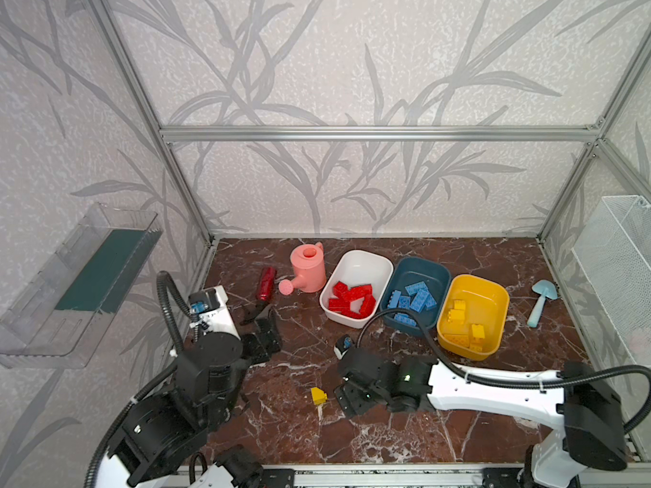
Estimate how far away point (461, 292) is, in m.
1.056
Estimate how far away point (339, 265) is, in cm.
106.9
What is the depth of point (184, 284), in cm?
113.0
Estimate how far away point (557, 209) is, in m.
1.157
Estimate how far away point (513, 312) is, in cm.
103.4
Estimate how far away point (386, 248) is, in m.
1.199
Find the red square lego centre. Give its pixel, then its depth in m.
(340, 289), 1.040 m
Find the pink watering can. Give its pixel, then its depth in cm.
(307, 259), 101.2 cm
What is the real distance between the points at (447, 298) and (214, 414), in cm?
69.1
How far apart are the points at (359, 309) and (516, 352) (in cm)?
44.5
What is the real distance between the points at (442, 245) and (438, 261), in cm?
7.5
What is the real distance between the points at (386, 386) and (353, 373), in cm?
5.8
